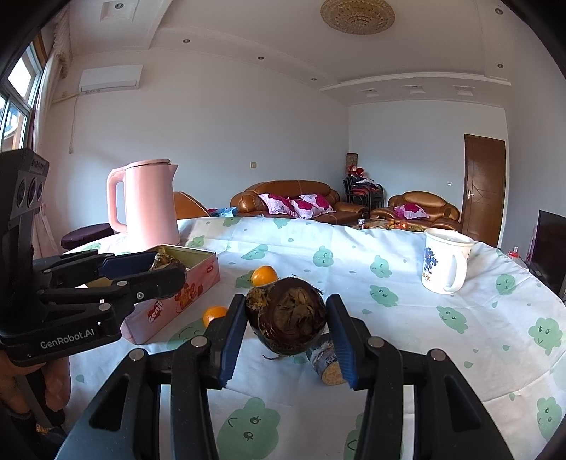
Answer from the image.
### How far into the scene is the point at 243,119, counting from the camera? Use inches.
Approx. 107.2 inches.

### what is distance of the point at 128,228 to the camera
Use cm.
Approx. 43.6 centimetres.

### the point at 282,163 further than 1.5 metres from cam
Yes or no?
Yes.

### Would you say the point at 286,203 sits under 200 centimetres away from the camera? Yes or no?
No.

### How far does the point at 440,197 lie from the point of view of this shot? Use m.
Approx. 3.004 metres.

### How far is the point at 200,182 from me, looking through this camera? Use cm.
Approx. 255.3 centimetres.

